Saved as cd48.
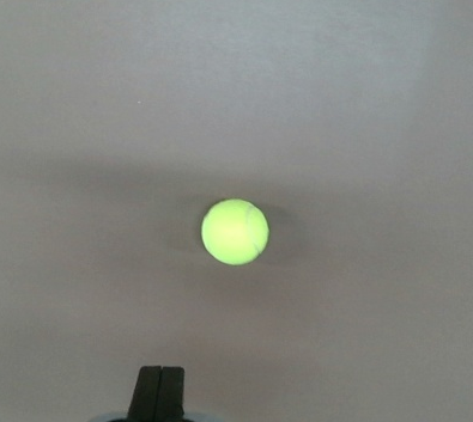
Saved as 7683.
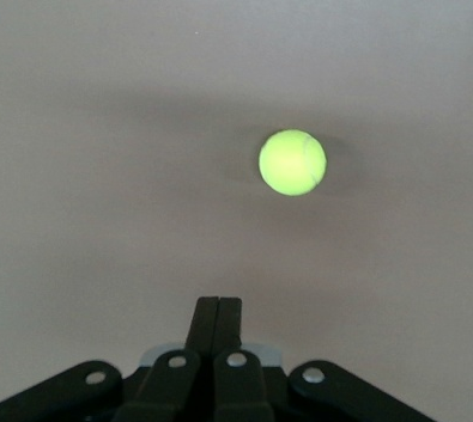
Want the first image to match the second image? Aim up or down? down
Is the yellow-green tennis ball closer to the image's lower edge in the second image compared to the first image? no
